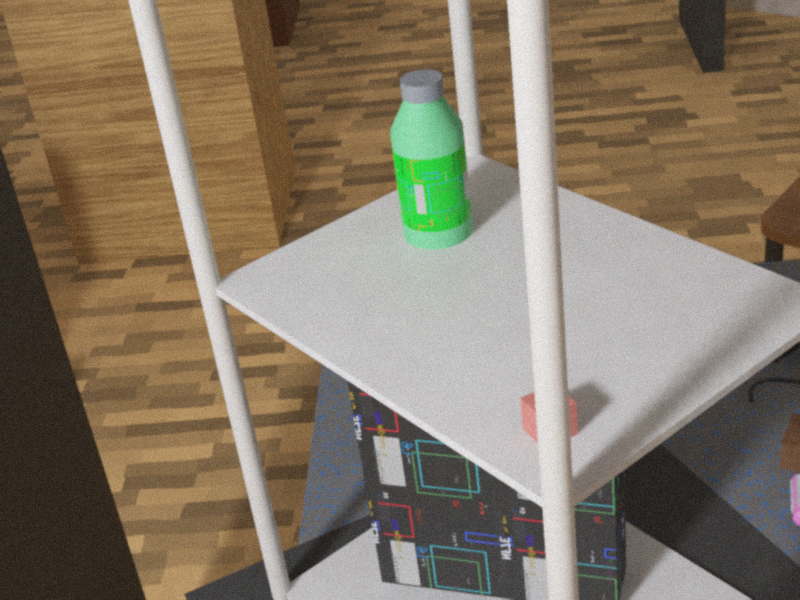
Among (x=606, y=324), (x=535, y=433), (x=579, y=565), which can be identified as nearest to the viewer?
(x=535, y=433)

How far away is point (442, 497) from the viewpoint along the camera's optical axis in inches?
39.45

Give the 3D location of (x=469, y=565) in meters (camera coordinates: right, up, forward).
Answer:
(0.058, -0.223, 1.037)

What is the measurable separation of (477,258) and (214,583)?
0.419 meters

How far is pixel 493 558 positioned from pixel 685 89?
102.65 inches

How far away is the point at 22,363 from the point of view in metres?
1.413

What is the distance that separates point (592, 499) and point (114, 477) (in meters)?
1.499

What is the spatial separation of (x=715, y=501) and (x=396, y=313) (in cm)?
43.5

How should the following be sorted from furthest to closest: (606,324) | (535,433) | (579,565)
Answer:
(579,565), (606,324), (535,433)

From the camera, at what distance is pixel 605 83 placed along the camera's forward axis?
137.73 inches

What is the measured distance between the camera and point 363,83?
3.697 meters

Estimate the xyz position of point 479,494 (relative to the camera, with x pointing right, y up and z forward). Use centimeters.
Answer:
(6.4, -15.6, 98.9)

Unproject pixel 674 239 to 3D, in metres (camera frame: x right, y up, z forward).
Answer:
(0.198, 0.044, 0.893)

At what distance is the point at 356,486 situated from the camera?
1200 millimetres

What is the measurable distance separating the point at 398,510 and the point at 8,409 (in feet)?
1.806

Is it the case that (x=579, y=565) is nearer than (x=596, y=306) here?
No

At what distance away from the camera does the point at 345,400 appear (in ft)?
4.322

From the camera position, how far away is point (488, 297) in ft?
2.811

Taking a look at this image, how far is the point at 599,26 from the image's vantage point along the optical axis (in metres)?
3.862

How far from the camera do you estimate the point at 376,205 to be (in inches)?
38.86

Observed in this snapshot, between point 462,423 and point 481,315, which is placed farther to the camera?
point 481,315

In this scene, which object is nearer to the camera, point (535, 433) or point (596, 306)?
point (535, 433)

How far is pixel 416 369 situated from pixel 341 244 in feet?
0.585
